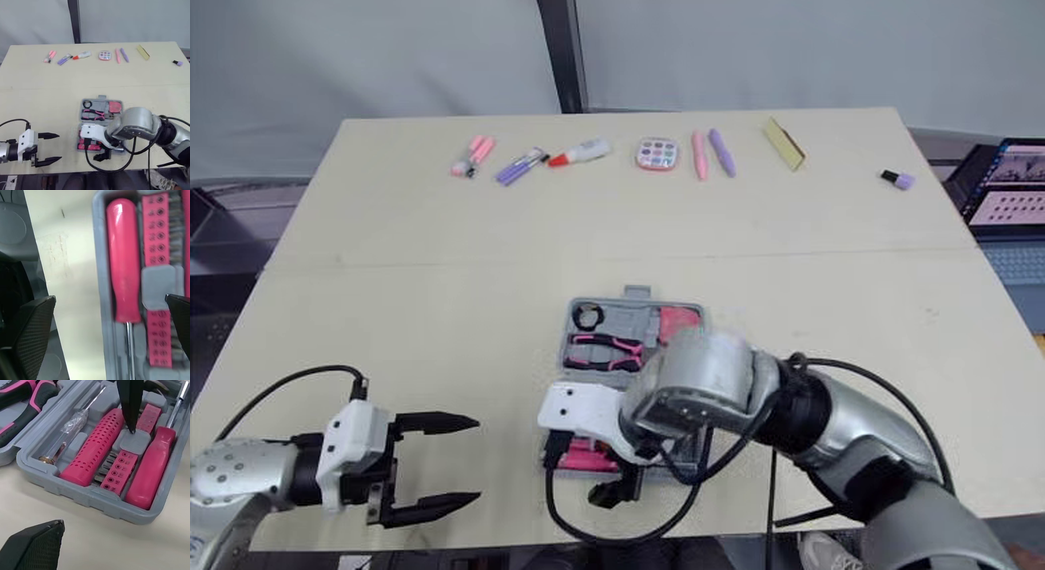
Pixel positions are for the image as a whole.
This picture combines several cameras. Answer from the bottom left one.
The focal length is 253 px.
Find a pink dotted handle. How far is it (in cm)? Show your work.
Position in the image: (92, 448)
Edge pixels: (86, 440), (106, 455)
Apparent span = √((106 − 86)² + (455 − 440)²) = 25 px
Physical span ≈ 2.1 cm
Depth = focal length × physical span ÷ apparent span = 253 × 2.1 ÷ 25 = 21.3 cm
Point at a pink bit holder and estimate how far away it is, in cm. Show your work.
Position in the image: (117, 467)
Edge pixels: (111, 466), (129, 477)
Apparent span = √((129 − 111)² + (477 − 466)²) = 21 px
Physical span ≈ 1.6 cm
Depth = focal length × physical span ÷ apparent span = 253 × 1.6 ÷ 21 = 19.3 cm
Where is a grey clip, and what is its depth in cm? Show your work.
Position in the image: (133, 442)
Edge pixels: (123, 436), (147, 446)
Apparent span = √((147 − 123)² + (446 − 436)²) = 26 px
Physical span ≈ 2.2 cm
Depth = focal length × physical span ÷ apparent span = 253 × 2.2 ÷ 26 = 21.4 cm
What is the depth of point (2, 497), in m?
0.17
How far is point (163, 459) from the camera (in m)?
0.20
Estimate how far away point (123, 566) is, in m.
0.16
